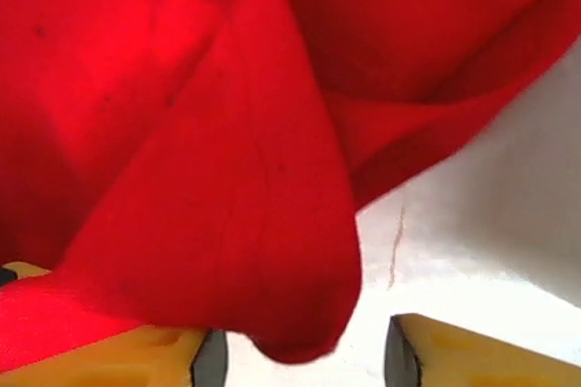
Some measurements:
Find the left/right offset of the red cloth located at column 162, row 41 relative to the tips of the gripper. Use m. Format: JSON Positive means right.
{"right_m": -0.031}

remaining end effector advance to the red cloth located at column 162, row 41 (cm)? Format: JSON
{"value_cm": 4.3}

